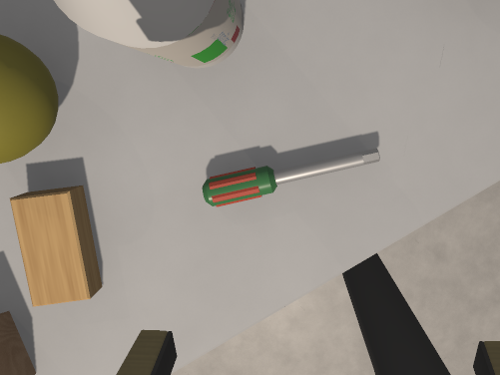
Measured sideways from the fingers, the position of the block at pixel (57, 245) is 14.9 centimetres left.
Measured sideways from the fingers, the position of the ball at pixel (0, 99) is 14.7 centimetres left.
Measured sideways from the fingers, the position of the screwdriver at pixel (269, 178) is 3.3 centimetres left.
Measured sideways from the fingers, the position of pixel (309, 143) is 1.1 centimetres left.
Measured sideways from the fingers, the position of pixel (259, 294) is 4.1 centimetres left.
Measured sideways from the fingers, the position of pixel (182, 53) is 6.2 centimetres left.
